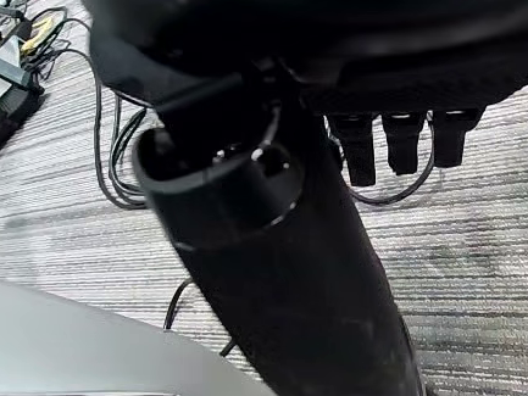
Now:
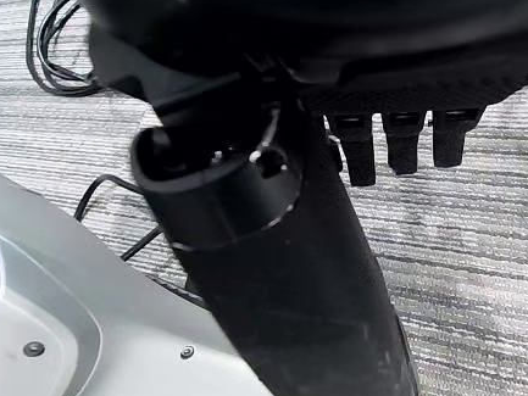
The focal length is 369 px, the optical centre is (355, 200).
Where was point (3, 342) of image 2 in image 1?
out of view
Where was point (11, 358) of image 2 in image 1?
out of view
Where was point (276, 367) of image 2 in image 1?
on the gripper
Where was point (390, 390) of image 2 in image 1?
on the gripper
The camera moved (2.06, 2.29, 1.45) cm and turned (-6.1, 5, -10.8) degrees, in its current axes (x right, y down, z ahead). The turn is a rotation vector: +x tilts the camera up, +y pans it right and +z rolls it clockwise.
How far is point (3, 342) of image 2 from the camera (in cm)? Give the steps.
Same point in image 1: out of view, so can't triangulate
Estimated depth ≈ 9.7 cm
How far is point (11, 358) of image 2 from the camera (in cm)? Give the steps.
Same point in image 1: out of view, so can't triangulate
Estimated depth ≈ 10.0 cm
